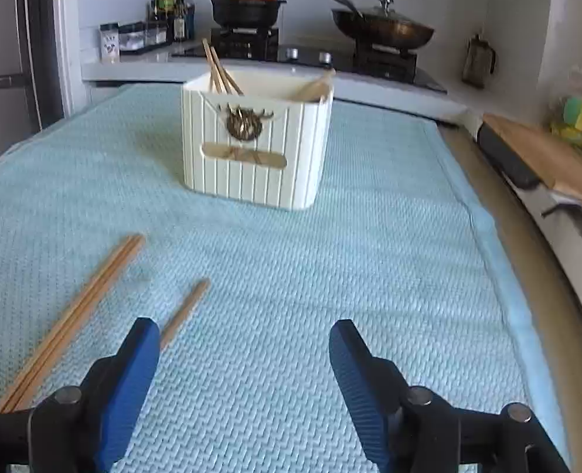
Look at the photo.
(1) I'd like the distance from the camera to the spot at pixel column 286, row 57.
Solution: Around 89.7 centimetres
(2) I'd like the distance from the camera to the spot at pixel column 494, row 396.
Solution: Around 23.0 centimetres
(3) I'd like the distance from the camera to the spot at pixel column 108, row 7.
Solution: Around 82.2 centimetres
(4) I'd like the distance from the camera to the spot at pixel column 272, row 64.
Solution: Around 82.8 centimetres
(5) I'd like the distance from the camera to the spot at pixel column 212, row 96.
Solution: Around 34.0 centimetres
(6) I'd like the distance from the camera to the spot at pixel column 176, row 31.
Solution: Around 112.0 centimetres
